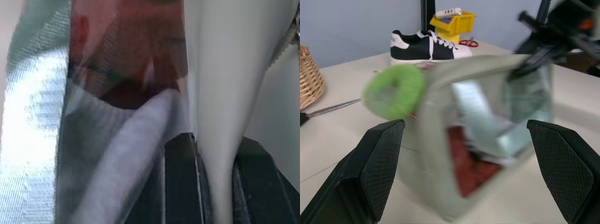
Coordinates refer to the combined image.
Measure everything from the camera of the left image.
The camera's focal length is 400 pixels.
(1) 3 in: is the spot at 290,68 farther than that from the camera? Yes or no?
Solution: yes
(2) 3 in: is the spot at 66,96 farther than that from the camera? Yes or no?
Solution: yes
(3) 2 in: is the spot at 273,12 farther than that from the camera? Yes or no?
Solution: yes
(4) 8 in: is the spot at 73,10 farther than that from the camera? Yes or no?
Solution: no
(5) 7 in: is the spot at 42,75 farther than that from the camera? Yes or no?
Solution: no
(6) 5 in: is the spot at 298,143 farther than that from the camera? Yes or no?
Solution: no
